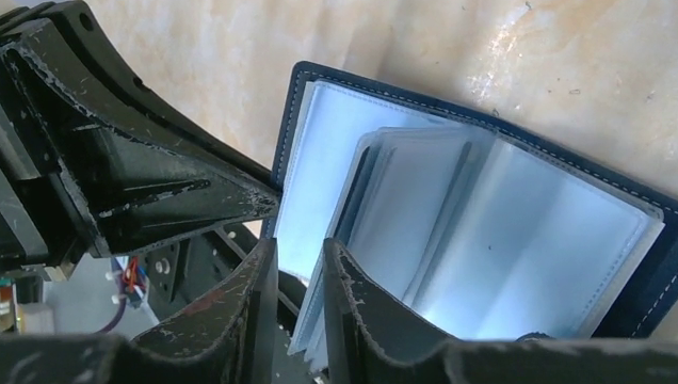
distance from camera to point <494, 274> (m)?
0.177 meters.

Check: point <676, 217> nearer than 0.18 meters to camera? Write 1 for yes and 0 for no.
1

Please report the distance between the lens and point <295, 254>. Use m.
0.211 meters.

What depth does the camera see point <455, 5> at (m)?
0.185 meters.

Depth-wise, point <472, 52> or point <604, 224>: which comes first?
Point <604, 224>.

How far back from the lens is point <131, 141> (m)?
0.174 meters.

